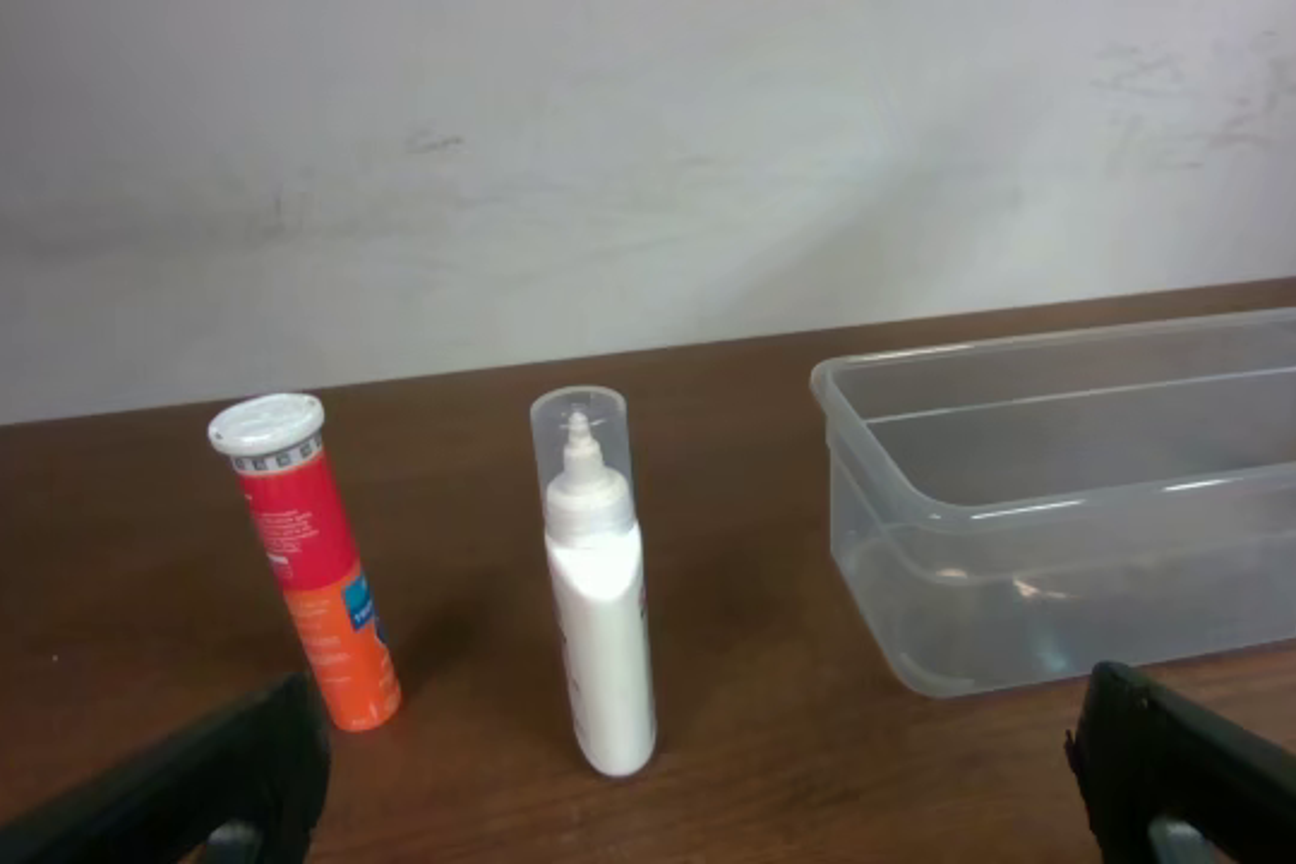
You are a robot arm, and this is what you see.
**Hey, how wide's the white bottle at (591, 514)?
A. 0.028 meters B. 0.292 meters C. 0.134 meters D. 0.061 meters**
A

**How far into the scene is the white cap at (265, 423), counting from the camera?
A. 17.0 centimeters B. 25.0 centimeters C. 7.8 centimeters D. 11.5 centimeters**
B

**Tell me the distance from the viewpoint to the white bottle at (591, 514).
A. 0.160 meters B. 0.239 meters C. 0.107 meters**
B

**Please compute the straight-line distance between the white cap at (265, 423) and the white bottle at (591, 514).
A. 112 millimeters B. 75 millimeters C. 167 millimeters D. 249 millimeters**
A

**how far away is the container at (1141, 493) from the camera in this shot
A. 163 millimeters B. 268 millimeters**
B

